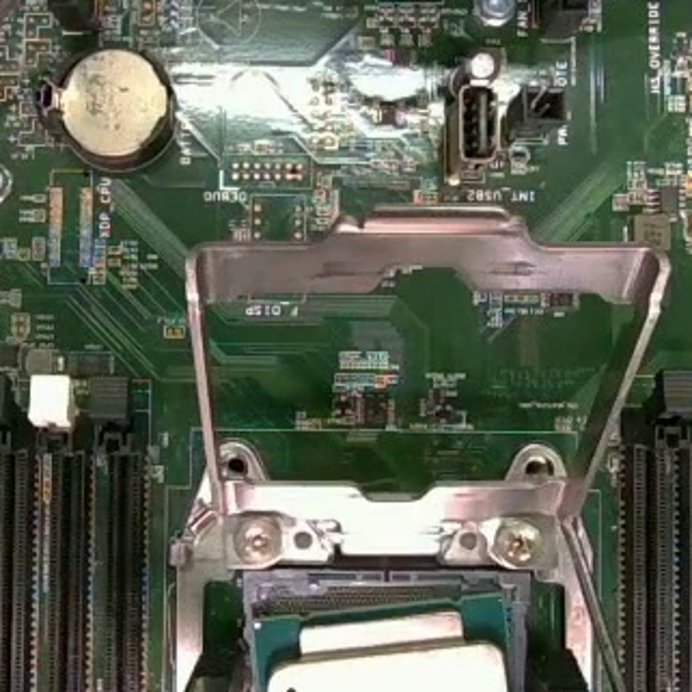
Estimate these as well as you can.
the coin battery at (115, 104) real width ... 2.2 centimeters
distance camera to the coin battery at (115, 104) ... 15.6 centimeters
